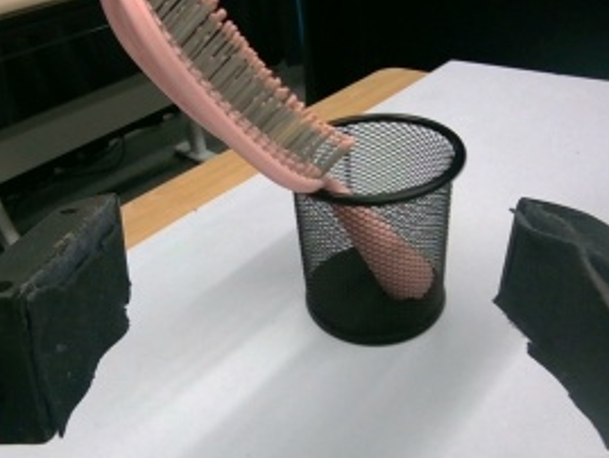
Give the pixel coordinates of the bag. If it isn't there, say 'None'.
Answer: None
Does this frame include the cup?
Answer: Yes
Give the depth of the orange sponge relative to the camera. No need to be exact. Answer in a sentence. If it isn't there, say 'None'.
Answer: None
